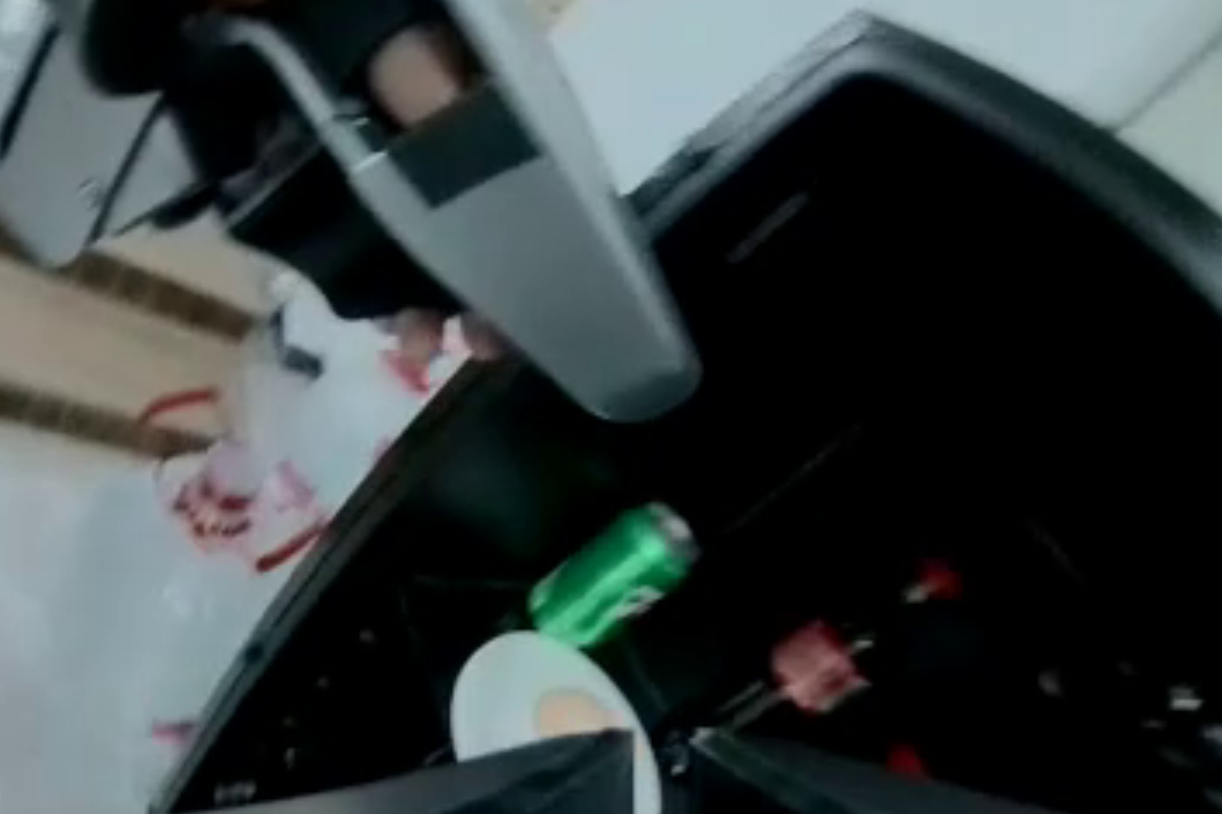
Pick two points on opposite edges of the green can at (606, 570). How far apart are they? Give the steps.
Physical size ≈ 6.1 cm
Edge pixels: (586, 545), (643, 616)
Apparent size = √((643 − 586)² + (616 − 545)²) = 91 px
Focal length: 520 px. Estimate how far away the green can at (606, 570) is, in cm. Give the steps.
Distance = focal length × physical size / apparent size = 520 × 6.1 / 91 = 34.9 cm
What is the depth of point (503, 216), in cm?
7.6
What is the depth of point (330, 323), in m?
1.339
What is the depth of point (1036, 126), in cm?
14.1
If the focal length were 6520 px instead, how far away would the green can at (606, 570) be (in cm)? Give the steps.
Distance = focal length × physical size / apparent size = 6520 × 6.1 / 91 = 437.1 cm
